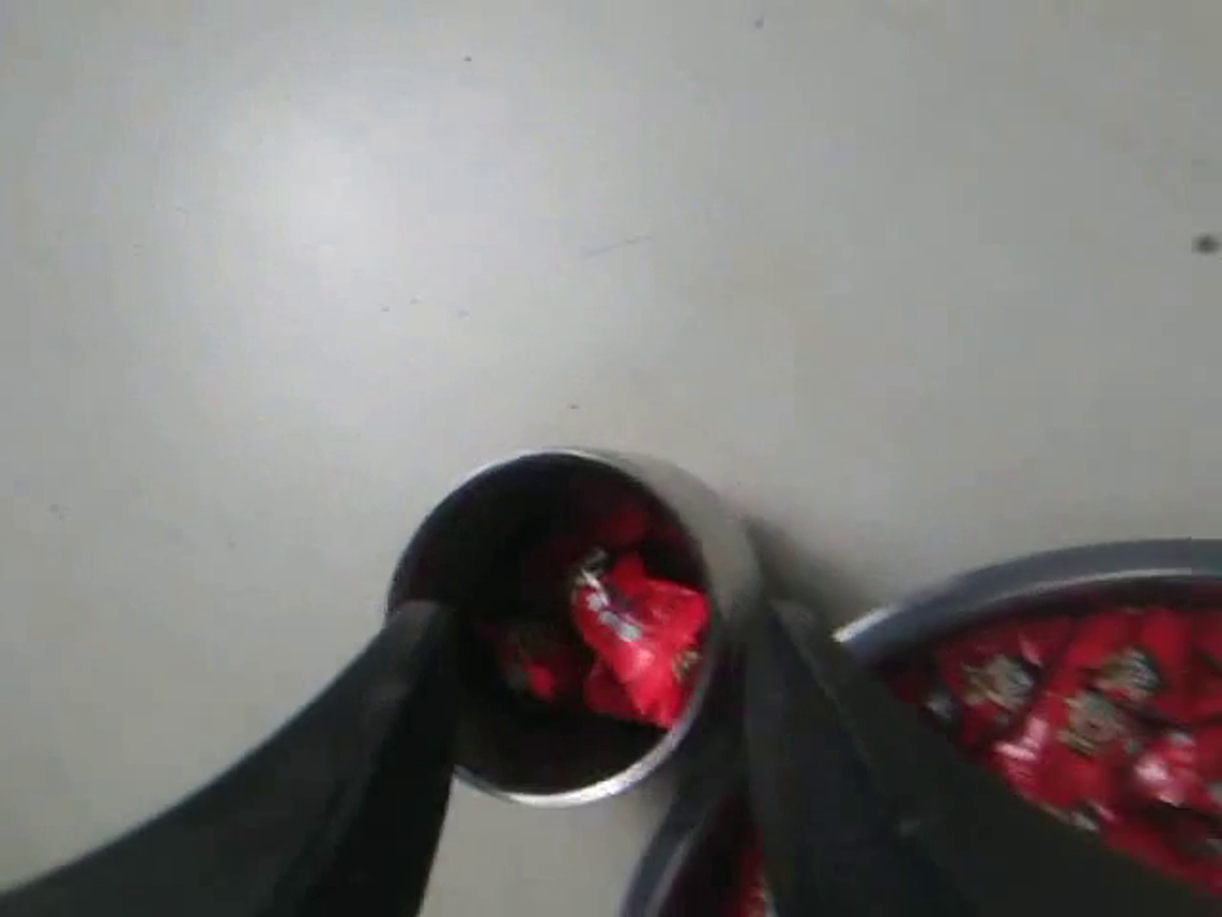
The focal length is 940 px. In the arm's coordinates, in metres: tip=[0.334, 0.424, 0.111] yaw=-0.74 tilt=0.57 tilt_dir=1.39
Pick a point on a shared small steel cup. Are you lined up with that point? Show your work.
Shared small steel cup: pixel (568, 461)
Spot straight below the gripper: (689, 631)
Gap right in the image: about -0.024 m
Gap up in the image: about 0.031 m
Image right, in the arm's axes = (cos(yaw), sin(yaw)) = (cos(-0.74), sin(-0.74)) = (0.738, -0.674)
Image up, in the arm's axes = (-sin(yaw), cos(yaw)) = (0.674, 0.738)
Move = gap right * image right + gap up * image up = -0.024 * (0.738, -0.674) + 0.031 * (0.674, 0.738) = (0.003, 0.039) m
Goal = tip + move = (0.334, 0.424) + (0.003, 0.039) = (0.337, 0.463) m
Distance to move = sqrt(0.003^2 + 0.039^2) = 0.039 m
Lined up (within 0.02 m)? 0.039 >= 0.02, so no
